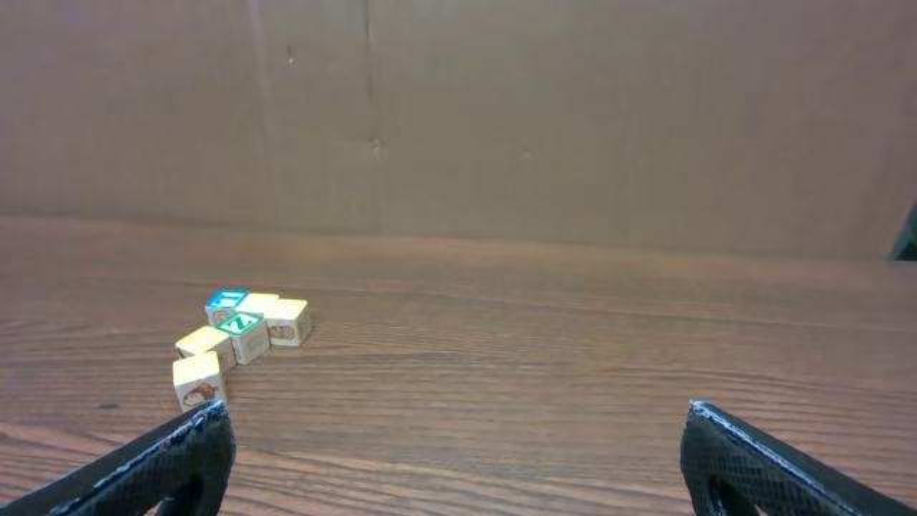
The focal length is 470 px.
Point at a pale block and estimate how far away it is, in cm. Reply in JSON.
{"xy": [208, 338], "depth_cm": 37.3}
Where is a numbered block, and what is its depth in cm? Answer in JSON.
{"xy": [195, 374], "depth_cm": 33.5}
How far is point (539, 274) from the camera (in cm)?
54.2
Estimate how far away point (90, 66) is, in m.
0.604
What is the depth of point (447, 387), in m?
0.367
